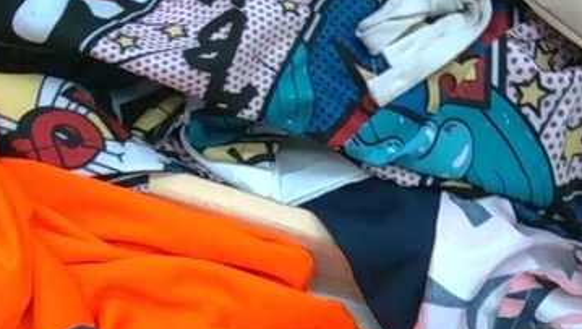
How far back from the lens is the point at <39, 70>, in metres?
=> Approximately 0.358 m.
Estimate how far from the lens the point at <558, 127> is. (in metres)
=> Approximately 0.353 m.
Guess how far the point at <457, 0> is from the lens. (in metres)
=> Approximately 0.374 m.
Looking at this photo, what's the depth of the point at <428, 114>, in metres?
=> Approximately 0.358 m.
How far from the camera would you say the point at <195, 187> is, in metres?
=> Approximately 0.343 m.
